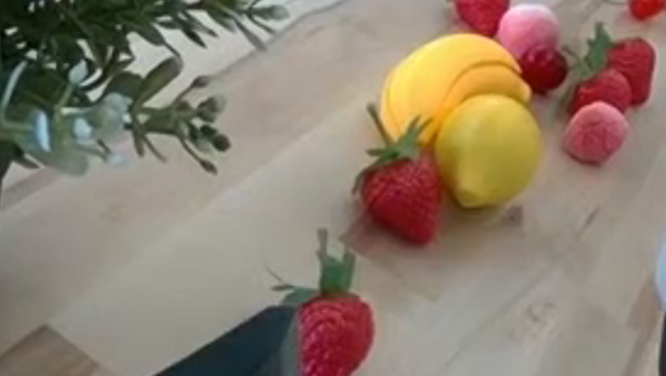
[request] If a laser pointer held at the red strawberry seen at [320, 352] put its dot on the yellow lemon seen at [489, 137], in which direction across the image was it shining, right or left?
[reply] Right
[request] Project the centers of the yellow lemon and the red strawberry seen at [320, 352] onto the image's horizontal axis. Which end of the resulting interval, left or right, comes from the yellow lemon?
[reply] Right
